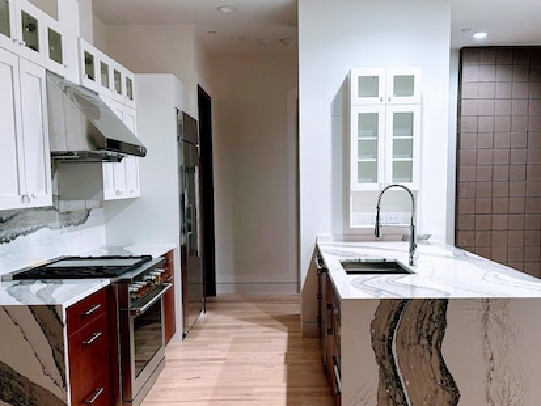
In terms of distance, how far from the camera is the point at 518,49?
5.71 meters

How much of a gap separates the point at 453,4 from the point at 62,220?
3605 mm

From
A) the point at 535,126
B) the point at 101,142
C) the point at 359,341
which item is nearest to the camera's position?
the point at 359,341

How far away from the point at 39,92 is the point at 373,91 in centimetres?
249

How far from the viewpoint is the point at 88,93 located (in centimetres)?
322

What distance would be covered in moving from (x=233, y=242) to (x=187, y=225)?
184cm

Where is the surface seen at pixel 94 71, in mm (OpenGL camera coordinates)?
(-1151, 858, -3564)

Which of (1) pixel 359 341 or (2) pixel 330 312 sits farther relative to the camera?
(2) pixel 330 312

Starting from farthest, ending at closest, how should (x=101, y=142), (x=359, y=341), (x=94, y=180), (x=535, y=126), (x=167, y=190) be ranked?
1. (x=535, y=126)
2. (x=167, y=190)
3. (x=94, y=180)
4. (x=101, y=142)
5. (x=359, y=341)

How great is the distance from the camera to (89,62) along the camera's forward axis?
3533mm

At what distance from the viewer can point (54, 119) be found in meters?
2.89

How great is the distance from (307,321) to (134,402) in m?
1.95

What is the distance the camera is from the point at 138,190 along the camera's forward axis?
4325 mm

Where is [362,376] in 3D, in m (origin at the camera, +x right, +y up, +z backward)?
(0.39, -0.74, -2.16)

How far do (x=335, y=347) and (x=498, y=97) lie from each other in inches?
158

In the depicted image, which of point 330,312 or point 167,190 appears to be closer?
point 330,312

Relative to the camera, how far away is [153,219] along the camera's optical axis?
4.45m

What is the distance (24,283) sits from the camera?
2.72m

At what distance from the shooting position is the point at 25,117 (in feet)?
8.51

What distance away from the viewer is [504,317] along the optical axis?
6.94ft

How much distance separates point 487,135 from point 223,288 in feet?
11.7

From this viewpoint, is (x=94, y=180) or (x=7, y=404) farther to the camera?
(x=94, y=180)

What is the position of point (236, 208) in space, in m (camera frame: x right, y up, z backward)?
(-0.42, -0.08, -6.54)
